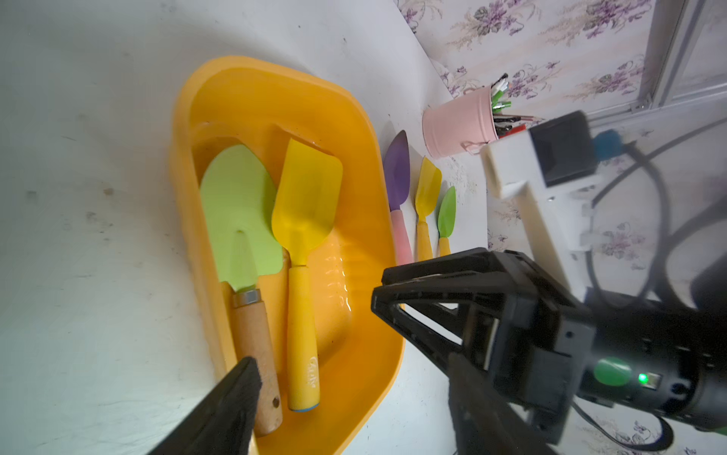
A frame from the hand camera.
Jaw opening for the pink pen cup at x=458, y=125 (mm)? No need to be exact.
115
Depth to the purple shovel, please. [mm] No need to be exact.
379
